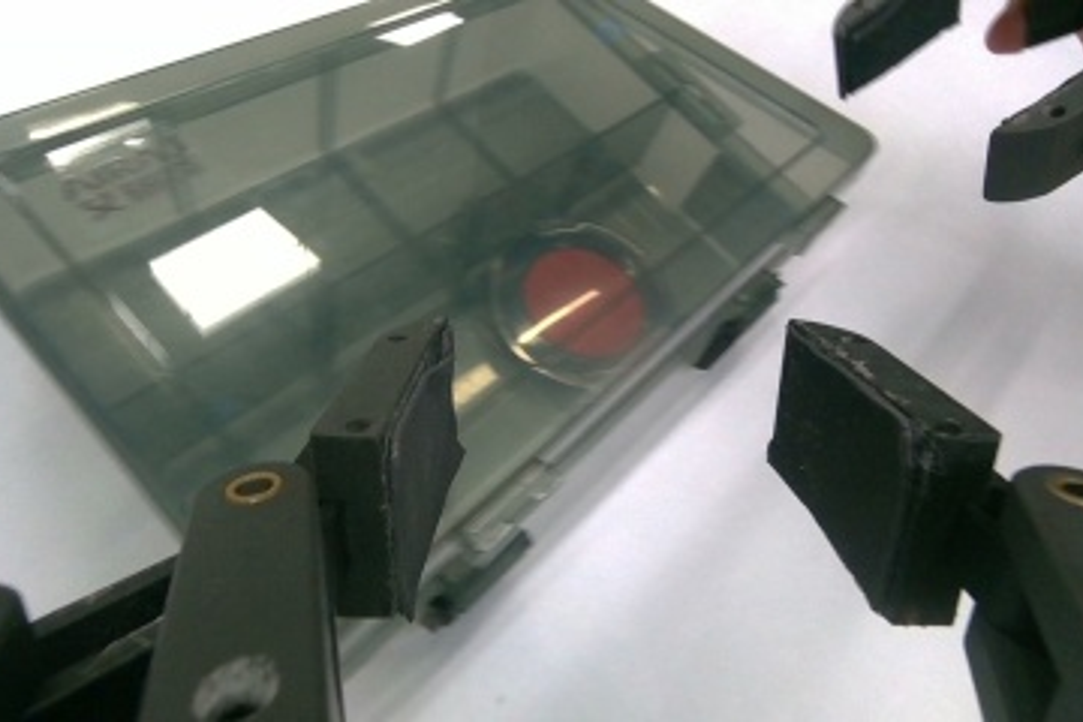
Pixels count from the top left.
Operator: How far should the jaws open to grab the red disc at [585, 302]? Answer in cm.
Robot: I'd estimate 4.0 centimeters.
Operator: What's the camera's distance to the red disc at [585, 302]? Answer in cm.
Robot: That's 21.2 centimeters.
